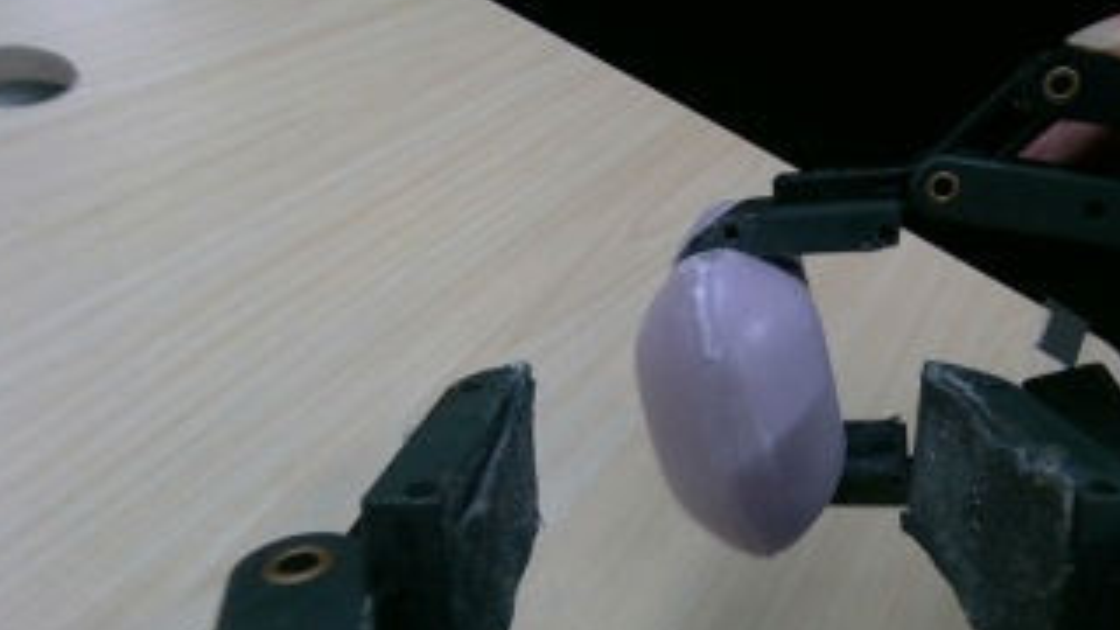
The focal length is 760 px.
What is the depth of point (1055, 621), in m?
0.072
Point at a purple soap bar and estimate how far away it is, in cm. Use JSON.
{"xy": [736, 397], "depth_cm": 11.6}
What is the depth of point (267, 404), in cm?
27.1
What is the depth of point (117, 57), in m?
0.378
